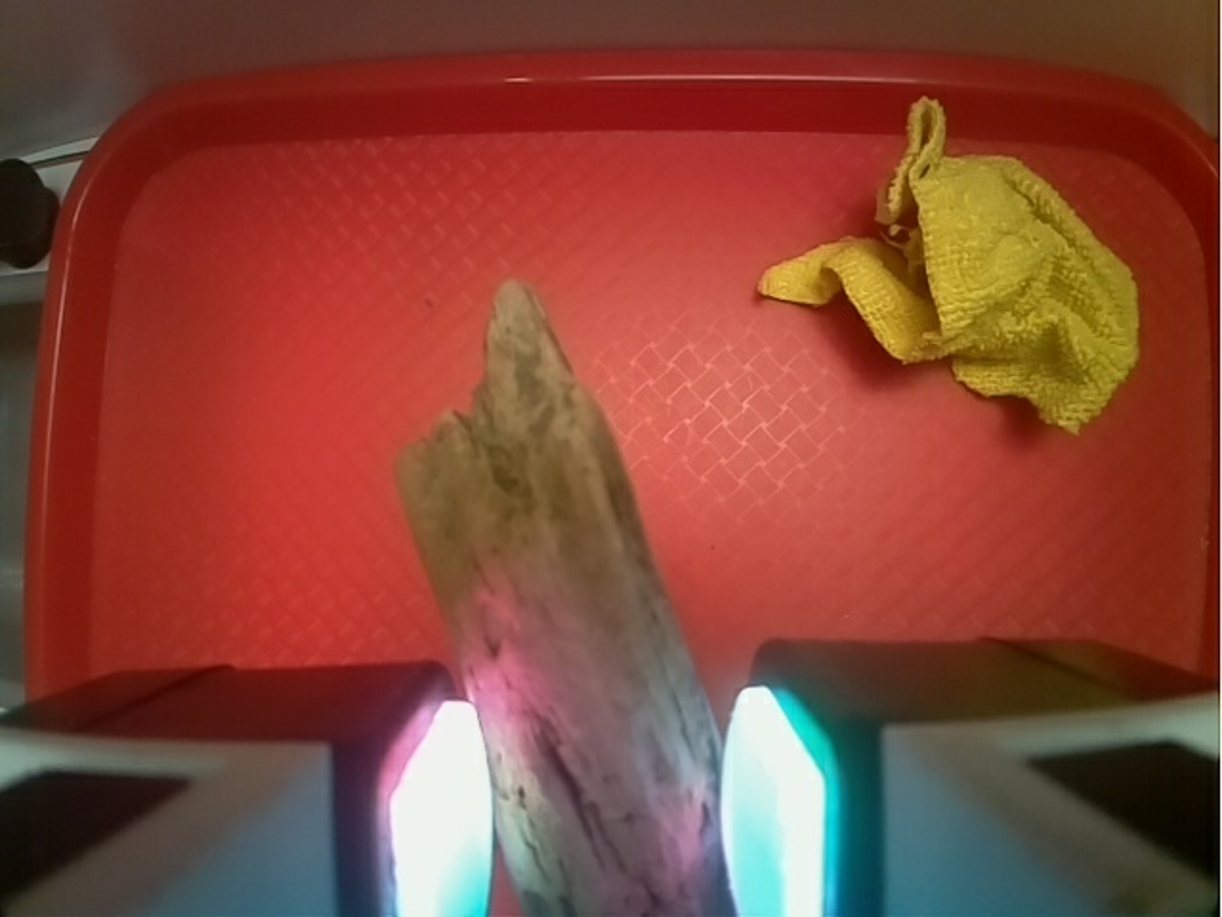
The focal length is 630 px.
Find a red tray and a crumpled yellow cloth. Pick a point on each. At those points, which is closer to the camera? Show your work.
Red tray: at (285, 383), depth ≈ 21.0 cm
Crumpled yellow cloth: at (991, 276), depth ≈ 14.1 cm
Compare the depths: 14.1 < 21.0
Closer: crumpled yellow cloth
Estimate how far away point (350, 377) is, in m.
0.207
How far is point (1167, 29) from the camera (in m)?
0.148
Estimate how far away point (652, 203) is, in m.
0.197
